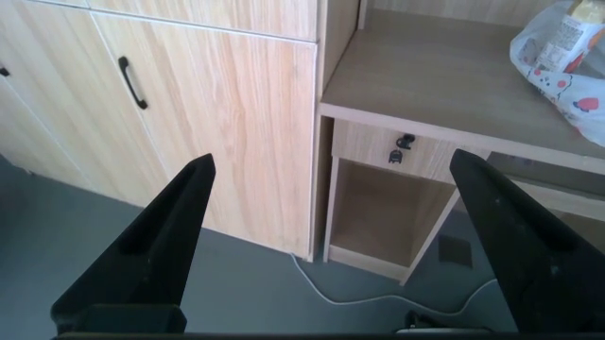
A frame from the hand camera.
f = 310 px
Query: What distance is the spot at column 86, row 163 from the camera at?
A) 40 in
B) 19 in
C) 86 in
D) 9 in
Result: A
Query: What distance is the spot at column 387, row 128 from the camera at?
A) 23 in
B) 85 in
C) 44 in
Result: A
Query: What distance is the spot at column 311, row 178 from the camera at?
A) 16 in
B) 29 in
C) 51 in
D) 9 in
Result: B
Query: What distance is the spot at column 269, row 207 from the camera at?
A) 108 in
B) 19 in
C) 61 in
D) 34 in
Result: D
